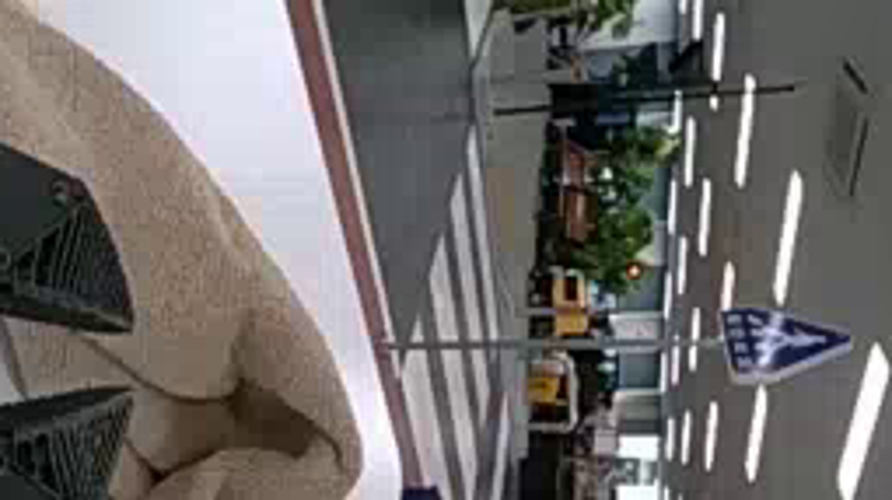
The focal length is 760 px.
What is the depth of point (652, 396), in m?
10.57
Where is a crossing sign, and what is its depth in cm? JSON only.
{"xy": [778, 344], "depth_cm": 313.4}
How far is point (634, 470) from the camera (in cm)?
1054.1
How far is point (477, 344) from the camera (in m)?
3.62
